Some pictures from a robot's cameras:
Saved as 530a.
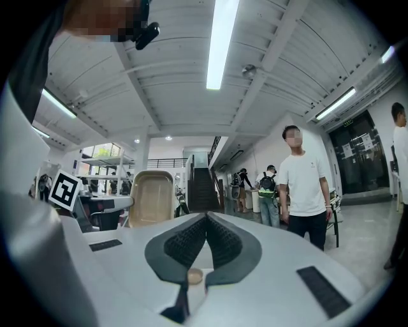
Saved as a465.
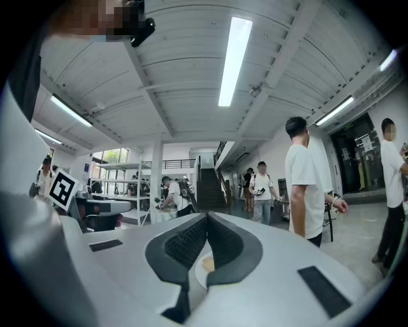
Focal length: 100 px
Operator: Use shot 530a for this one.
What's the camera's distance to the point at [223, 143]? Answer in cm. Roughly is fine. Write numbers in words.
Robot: three hundred fifty-two centimetres
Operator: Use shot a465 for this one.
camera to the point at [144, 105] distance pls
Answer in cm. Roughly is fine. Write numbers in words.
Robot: one hundred seventy-nine centimetres
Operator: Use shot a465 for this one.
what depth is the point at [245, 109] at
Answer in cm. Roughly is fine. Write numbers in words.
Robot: two hundred eleven centimetres
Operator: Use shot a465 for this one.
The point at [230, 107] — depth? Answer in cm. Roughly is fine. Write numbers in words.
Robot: two hundred nine centimetres
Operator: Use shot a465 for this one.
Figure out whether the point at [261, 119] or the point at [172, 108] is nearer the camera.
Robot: the point at [172, 108]
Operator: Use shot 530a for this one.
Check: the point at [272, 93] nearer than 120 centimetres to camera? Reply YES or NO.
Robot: NO
